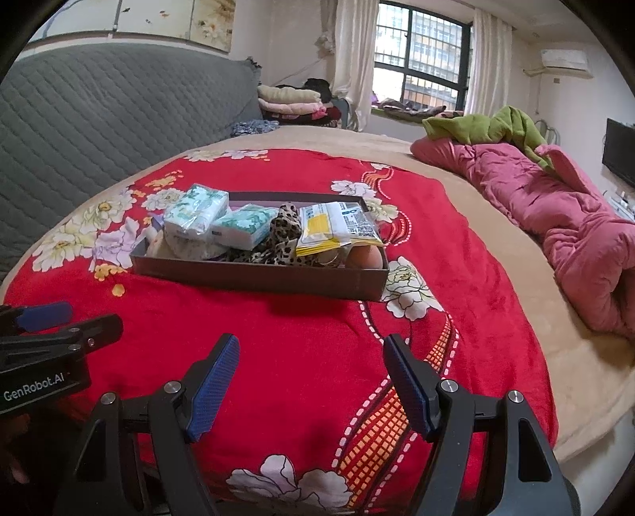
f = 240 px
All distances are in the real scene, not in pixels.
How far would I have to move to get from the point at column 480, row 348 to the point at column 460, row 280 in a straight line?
roughly 112mm
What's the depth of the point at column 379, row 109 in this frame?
roughly 2322mm
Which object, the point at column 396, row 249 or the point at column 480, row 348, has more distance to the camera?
the point at column 396, row 249
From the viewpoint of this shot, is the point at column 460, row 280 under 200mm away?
no
